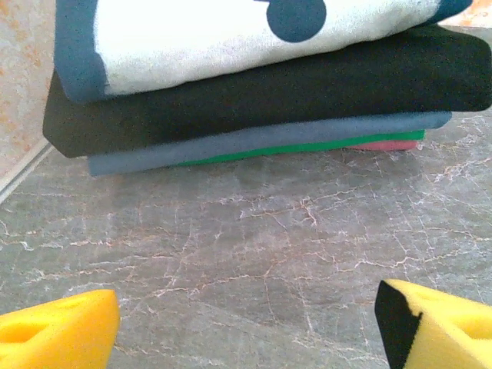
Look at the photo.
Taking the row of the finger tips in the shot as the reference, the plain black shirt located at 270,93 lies above it.
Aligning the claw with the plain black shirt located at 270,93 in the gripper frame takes 0.012 m to the right and 0.045 m up.
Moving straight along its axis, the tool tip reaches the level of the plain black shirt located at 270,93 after 0.101 m.
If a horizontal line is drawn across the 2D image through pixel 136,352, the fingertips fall above it.
